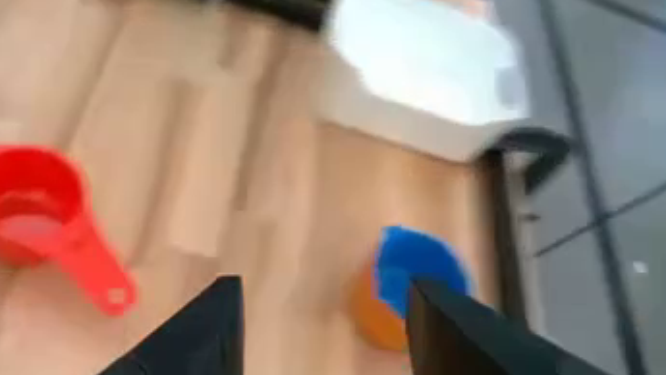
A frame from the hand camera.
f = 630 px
lateral correction for the red cup at 27,200	left
the red cup at 27,200 forward separation from the jaw tips along the gripper's pointing direction	32.6 cm
